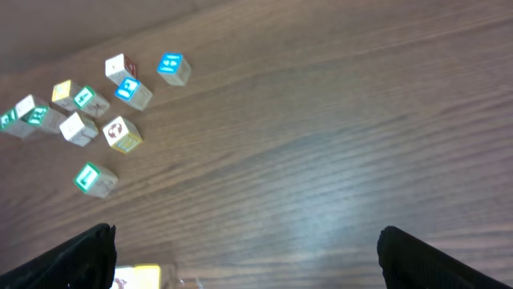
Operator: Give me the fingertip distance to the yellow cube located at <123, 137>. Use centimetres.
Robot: The fingertips are 28.3 centimetres from the yellow cube located at <123, 137>.
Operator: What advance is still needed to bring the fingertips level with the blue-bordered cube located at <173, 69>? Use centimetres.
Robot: 27.6 centimetres more.
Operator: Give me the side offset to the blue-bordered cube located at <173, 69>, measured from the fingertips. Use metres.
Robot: About 0.107 metres left.
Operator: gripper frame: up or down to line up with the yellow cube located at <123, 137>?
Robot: In the tool frame, the vertical direction toward the yellow cube located at <123, 137> is down.
